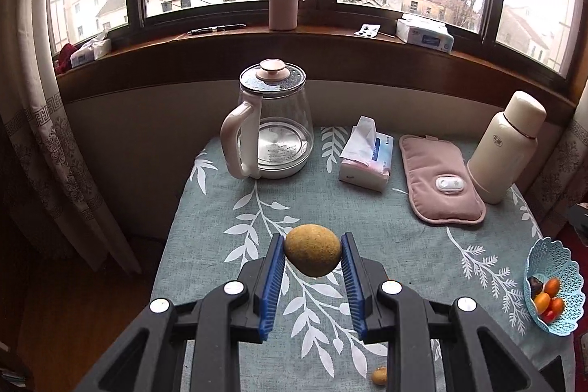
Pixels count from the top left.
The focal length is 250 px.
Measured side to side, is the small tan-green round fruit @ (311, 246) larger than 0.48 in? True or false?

True.

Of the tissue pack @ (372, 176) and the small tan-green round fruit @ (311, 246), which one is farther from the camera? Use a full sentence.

Ranking the small tan-green round fruit @ (311, 246) and the tissue pack @ (372, 176) by depth, the farther comes out as the tissue pack.

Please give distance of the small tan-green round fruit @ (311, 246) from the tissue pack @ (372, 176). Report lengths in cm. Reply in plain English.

Straight-line distance, the small tan-green round fruit @ (311, 246) to the tissue pack @ (372, 176): 36.0 cm.

